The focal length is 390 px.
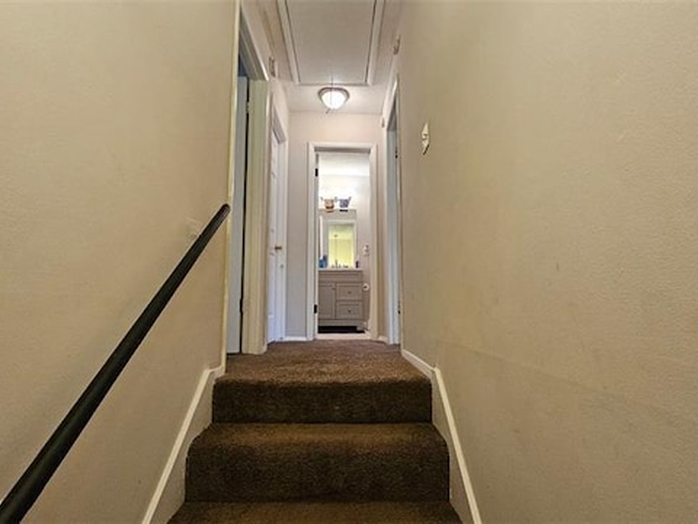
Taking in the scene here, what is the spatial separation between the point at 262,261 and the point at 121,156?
74.9 inches

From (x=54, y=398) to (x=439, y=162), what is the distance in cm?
158

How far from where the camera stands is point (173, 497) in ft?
4.58

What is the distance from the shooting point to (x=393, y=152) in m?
3.91

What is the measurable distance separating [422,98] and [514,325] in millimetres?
1524

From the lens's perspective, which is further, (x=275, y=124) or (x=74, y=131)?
(x=275, y=124)

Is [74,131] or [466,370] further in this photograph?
[466,370]

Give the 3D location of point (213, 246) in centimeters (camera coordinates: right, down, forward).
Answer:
(-64, -7, 181)

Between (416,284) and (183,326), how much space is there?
1287 mm

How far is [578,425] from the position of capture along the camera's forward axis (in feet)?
2.50

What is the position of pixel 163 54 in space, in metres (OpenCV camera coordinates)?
(-0.62, -0.70, 1.30)

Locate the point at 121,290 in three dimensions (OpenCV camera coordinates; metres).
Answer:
(-0.62, 0.08, 1.05)

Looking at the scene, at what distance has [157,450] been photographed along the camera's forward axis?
4.24 ft

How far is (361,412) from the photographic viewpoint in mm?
1855

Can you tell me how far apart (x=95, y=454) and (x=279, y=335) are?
3.18 metres

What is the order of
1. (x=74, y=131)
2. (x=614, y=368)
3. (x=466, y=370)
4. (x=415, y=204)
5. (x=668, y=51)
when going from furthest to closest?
(x=415, y=204), (x=466, y=370), (x=74, y=131), (x=614, y=368), (x=668, y=51)

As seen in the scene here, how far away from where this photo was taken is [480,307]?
1.25 meters

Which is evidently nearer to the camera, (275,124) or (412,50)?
(412,50)

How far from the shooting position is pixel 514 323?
1022 millimetres

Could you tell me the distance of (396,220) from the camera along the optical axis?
3.74 metres

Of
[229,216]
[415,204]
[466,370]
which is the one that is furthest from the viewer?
[415,204]

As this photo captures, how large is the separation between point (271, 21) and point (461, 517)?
11.0 ft

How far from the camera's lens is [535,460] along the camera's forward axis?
919 mm
